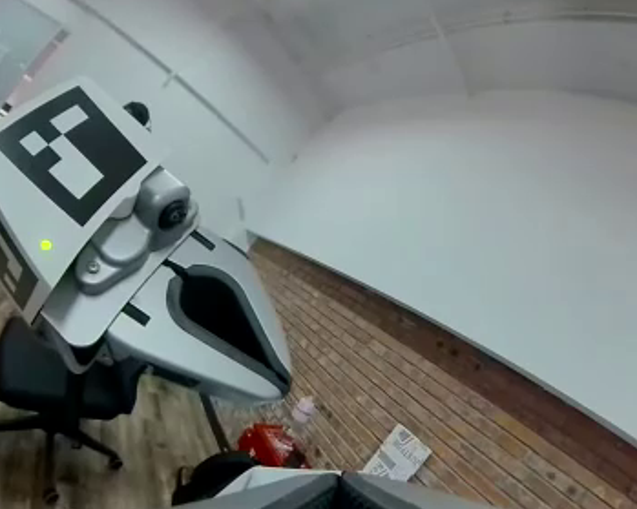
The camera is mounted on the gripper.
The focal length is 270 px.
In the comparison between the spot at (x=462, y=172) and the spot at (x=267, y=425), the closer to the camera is the spot at (x=267, y=425).
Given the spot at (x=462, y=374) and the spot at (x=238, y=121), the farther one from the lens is the spot at (x=238, y=121).
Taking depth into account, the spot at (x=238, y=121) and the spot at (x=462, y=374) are 312.0 centimetres apart.
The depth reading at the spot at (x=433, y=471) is 81.7 centimetres.
